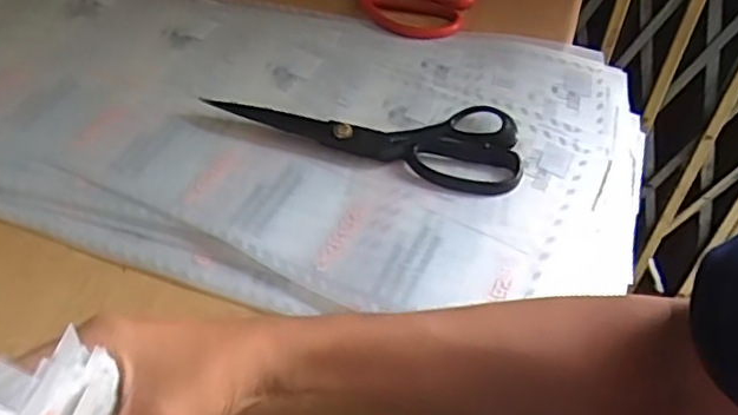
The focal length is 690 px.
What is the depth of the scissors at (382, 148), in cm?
54.3
